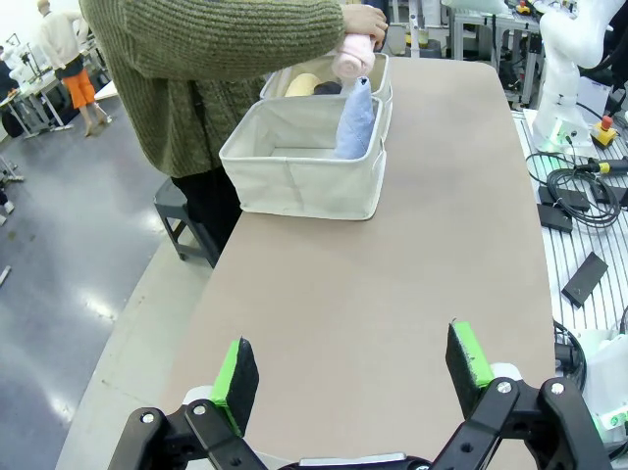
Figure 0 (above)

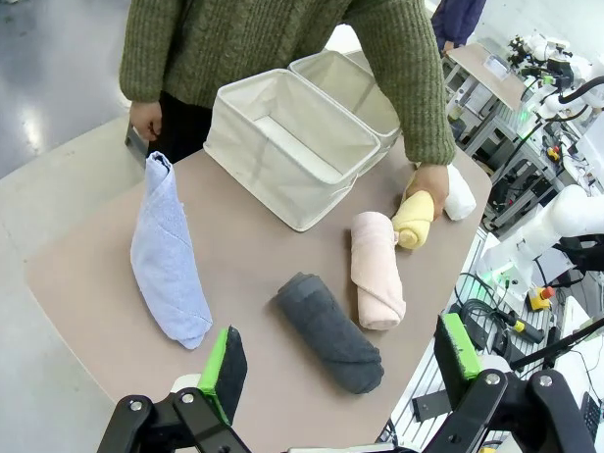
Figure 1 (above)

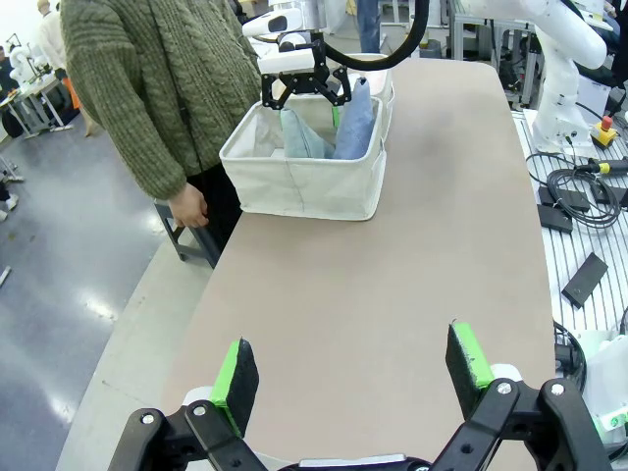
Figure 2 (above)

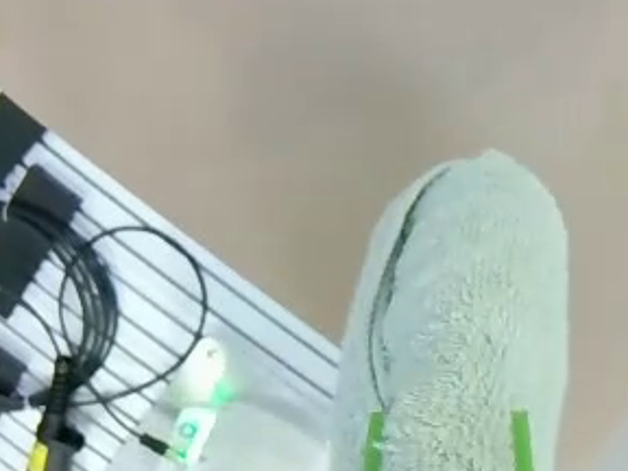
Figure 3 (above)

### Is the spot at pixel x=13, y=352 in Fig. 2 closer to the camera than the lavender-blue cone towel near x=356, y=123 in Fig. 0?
nope

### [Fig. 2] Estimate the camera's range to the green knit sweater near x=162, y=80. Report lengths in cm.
64.5 centimetres

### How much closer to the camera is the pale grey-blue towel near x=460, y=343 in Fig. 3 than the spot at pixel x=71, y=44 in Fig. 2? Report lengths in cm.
32.3 centimetres

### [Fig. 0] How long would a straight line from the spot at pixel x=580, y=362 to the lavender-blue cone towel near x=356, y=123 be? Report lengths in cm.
62.0 centimetres

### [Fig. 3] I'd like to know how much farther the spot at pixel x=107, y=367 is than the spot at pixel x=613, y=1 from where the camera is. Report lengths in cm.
25.3 centimetres

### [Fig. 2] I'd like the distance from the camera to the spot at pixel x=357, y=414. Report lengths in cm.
44.7 centimetres

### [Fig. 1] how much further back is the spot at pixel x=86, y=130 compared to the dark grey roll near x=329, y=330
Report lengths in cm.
115.3 centimetres

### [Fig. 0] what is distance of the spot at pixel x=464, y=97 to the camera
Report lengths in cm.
87.1 centimetres

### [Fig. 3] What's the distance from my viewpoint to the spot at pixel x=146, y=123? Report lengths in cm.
56.0 centimetres

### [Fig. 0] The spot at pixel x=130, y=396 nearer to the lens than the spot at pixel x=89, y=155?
yep

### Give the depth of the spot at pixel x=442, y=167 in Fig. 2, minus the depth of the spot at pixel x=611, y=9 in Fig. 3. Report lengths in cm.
19.8 centimetres

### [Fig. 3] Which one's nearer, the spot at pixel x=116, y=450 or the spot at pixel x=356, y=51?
the spot at pixel x=356, y=51

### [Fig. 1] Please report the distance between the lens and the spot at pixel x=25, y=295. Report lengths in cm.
109.3 centimetres

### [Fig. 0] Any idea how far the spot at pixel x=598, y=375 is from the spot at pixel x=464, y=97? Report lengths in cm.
76.7 centimetres

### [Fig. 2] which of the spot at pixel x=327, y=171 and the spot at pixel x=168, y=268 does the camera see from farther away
the spot at pixel x=168, y=268

